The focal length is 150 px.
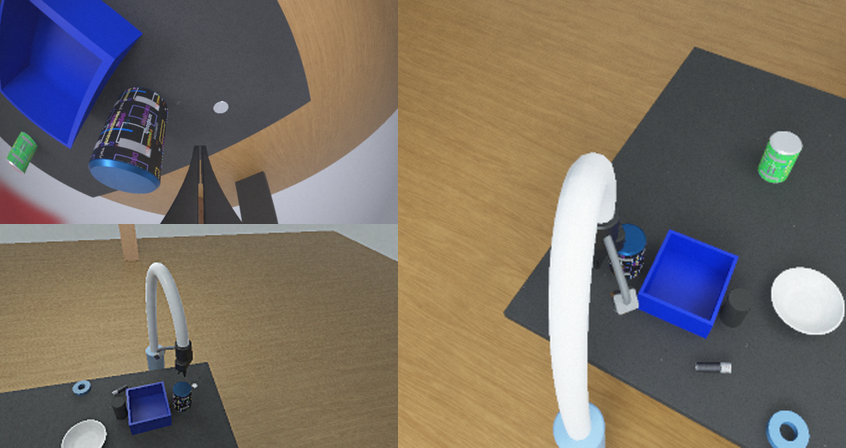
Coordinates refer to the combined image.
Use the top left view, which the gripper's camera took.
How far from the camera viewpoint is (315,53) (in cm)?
92.7

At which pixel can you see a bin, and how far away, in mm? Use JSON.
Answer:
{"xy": [59, 59], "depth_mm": 134}

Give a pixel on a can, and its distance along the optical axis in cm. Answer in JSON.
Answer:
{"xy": [132, 142], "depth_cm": 12.0}

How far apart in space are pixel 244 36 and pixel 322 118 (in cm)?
201.7

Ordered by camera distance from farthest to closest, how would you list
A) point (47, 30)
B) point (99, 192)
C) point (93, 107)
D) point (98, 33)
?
point (99, 192), point (93, 107), point (47, 30), point (98, 33)

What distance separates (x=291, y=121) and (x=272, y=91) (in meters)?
1.56

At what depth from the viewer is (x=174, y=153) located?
28.3 centimetres

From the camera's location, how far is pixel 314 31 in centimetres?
80.5

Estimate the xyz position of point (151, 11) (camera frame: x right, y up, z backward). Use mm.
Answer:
(-47, 99, -123)

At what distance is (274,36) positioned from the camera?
0.14 metres

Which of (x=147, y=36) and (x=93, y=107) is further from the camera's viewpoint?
(x=93, y=107)

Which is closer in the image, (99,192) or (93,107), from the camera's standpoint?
(93,107)

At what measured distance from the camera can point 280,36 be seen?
0.14 metres

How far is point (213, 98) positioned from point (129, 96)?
4.21 inches

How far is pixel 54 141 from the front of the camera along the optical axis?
0.839 feet

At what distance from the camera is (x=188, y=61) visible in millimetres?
164

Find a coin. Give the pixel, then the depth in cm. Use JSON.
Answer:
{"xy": [221, 107], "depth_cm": 20.9}

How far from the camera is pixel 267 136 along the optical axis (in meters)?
1.59

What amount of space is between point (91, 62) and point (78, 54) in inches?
0.84

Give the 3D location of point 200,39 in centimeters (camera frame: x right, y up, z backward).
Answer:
(0.1, 7.6, -14.7)
